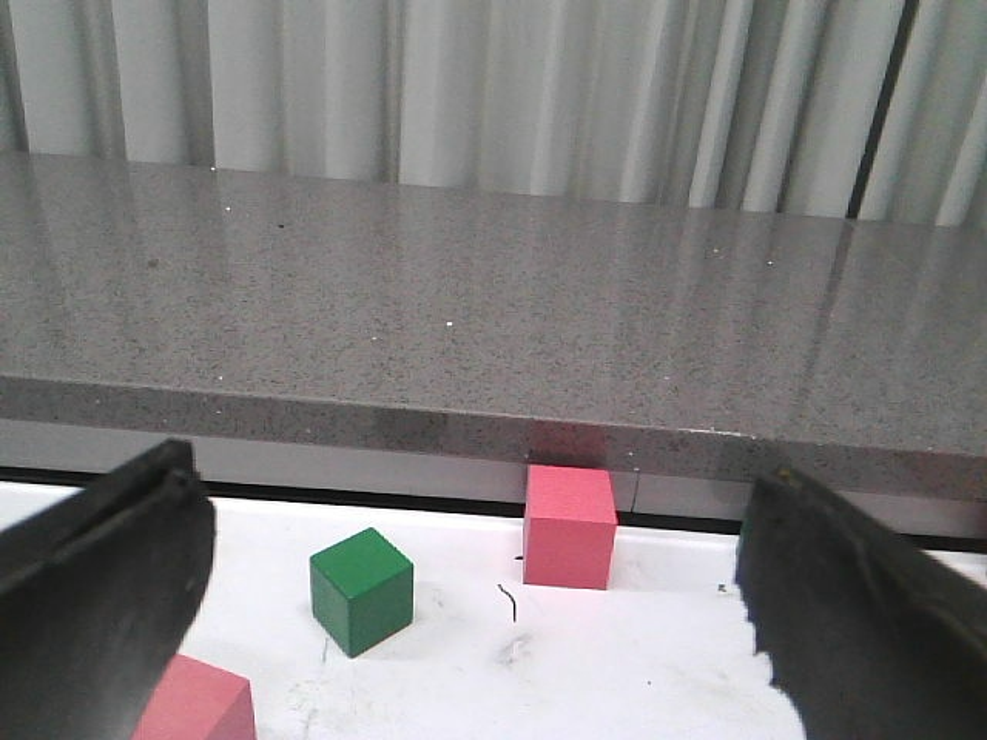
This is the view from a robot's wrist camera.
**Scanning the photo from left to right, which object comes up first: the green cube seen at column 361, row 577 or the pink cube seen at column 571, row 515?**
the green cube

**To drag the pink cube seen at column 571, row 515 away from the green cube seen at column 361, row 577, should I pull it rightward in the picture?**
yes

